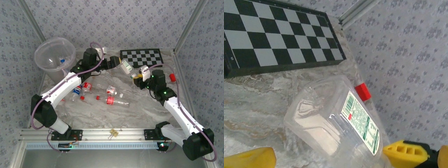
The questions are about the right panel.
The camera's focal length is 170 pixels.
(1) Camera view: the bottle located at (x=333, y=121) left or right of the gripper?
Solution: With the gripper as reference, the bottle located at (x=333, y=121) sits to the left.
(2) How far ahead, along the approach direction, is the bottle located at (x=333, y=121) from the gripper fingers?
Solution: Along the tool axis, the bottle located at (x=333, y=121) sits beyond the tool tip by 0.052m.
